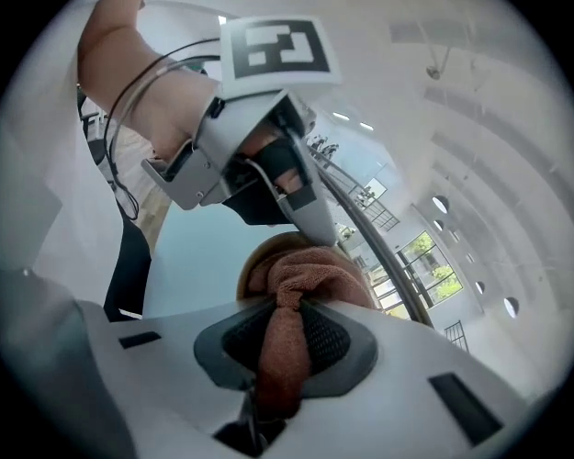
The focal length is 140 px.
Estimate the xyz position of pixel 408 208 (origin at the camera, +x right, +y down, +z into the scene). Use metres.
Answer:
(6.028, -1.015, 5.569)

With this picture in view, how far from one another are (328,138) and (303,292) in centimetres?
665.6

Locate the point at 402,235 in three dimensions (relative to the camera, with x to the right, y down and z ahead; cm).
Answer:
(595.4, 32.2, 593.1)

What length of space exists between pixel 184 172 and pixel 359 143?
21.215 ft

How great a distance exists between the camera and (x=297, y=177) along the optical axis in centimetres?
8.7

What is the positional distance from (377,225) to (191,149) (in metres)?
7.241

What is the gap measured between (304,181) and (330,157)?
6.401 m

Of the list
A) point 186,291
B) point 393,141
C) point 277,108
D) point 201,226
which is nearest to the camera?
point 277,108

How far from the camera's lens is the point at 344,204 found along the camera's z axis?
33.99 inches

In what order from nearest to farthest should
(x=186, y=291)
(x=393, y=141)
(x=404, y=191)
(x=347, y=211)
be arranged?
(x=186, y=291) → (x=347, y=211) → (x=393, y=141) → (x=404, y=191)

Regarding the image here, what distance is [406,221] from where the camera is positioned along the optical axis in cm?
571.9

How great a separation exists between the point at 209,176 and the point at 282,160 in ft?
0.170

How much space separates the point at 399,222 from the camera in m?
5.967

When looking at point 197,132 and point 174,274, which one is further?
point 174,274

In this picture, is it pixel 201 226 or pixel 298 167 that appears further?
pixel 201 226

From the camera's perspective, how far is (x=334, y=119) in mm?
4711

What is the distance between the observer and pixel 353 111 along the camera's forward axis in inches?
159.78

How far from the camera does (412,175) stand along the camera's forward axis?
11.919 feet

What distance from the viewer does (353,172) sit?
202.70 inches

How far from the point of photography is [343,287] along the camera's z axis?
0.315 feet

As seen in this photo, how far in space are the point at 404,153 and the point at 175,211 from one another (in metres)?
4.874

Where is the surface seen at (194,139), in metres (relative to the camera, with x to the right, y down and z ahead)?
(-0.058, -0.056, 0.068)

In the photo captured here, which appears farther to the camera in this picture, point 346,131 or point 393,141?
point 346,131
